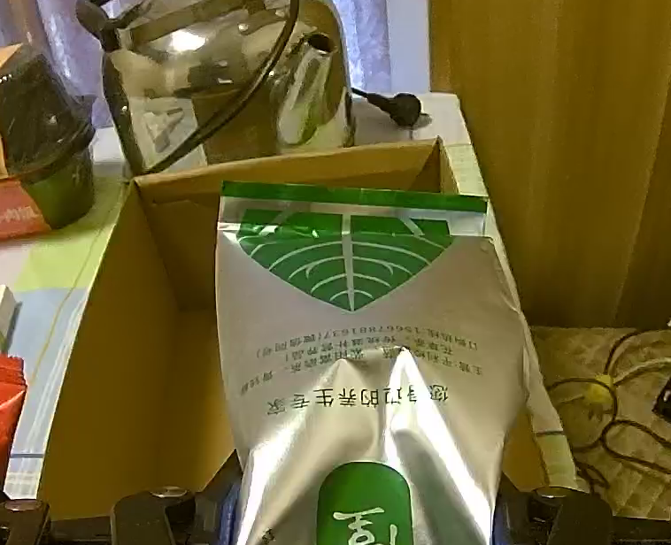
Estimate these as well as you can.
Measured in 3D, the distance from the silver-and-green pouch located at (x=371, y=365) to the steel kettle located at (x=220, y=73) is 433 mm.
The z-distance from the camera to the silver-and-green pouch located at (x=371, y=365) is 119 mm.
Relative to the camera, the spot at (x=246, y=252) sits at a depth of 157 mm.
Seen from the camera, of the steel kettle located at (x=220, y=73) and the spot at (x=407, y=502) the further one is the steel kettle located at (x=220, y=73).
